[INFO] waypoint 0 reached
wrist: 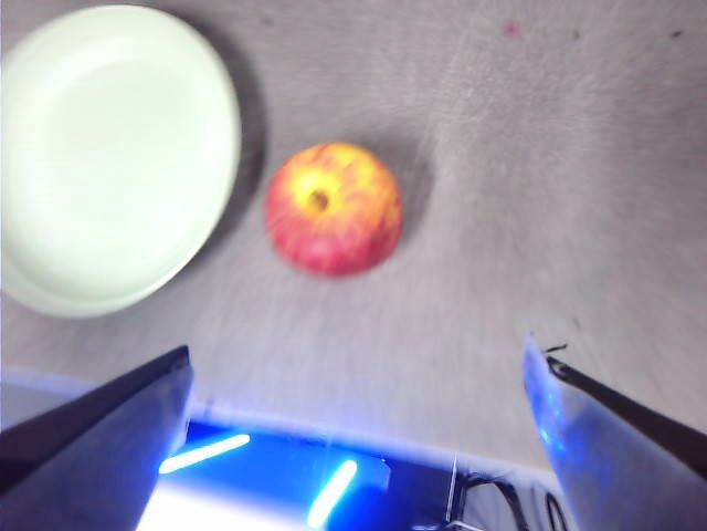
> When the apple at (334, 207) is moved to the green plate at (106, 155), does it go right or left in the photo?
Left
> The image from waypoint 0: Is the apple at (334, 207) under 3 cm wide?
Nope
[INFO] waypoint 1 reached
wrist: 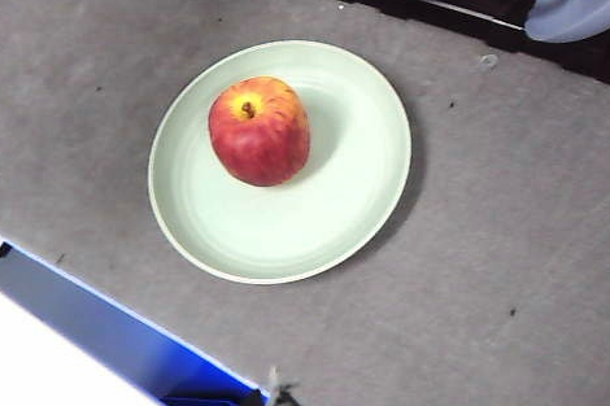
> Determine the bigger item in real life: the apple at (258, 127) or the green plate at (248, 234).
The green plate
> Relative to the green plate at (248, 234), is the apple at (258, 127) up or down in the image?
Up
